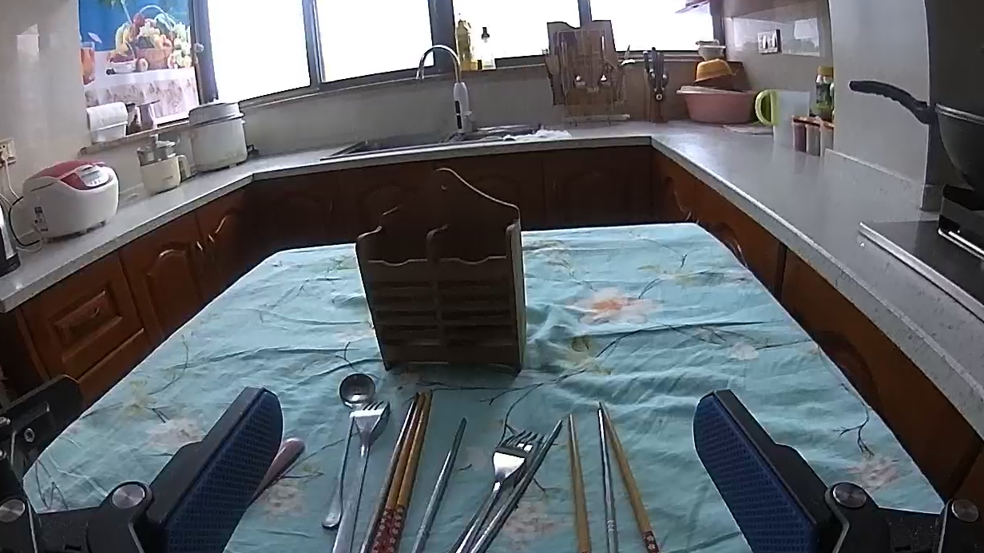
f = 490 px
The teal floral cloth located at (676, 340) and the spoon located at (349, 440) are 30.9 centimetres apart.
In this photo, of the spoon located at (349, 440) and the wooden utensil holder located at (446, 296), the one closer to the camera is the spoon.
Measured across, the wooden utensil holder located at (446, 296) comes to 14.4 centimetres.
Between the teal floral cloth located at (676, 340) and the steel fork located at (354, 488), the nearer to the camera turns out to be the steel fork.
